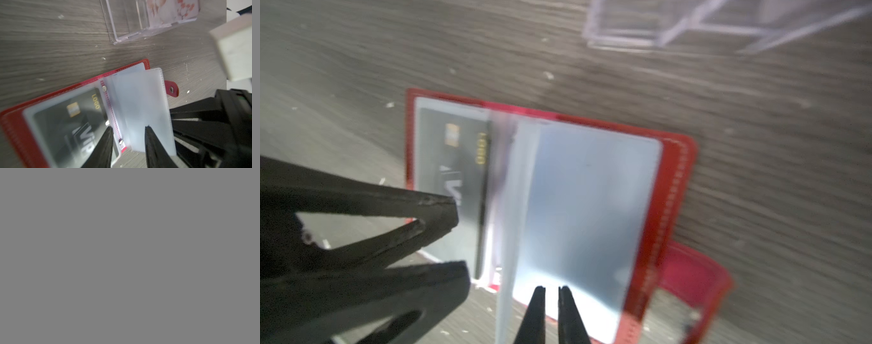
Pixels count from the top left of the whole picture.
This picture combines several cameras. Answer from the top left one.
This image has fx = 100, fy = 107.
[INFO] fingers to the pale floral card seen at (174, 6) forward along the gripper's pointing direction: 7 cm
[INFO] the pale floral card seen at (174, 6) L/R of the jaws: right
